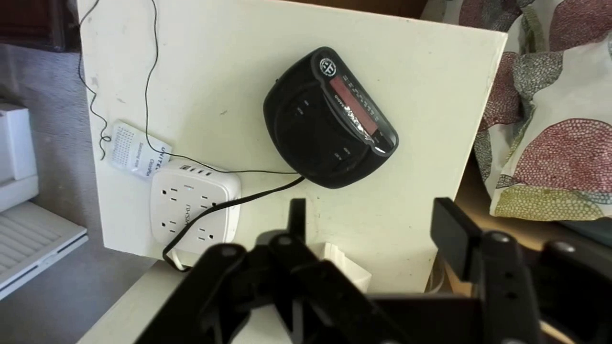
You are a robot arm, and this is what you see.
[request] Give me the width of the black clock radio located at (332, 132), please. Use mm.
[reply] Something like 109 millimetres.
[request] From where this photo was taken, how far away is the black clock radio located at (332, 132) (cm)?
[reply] I'd say 34.4 centimetres.
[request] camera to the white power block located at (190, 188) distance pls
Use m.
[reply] The camera is 0.406 metres from the white power block located at (190, 188).
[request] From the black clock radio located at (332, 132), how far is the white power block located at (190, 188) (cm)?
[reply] ~18.1 centimetres
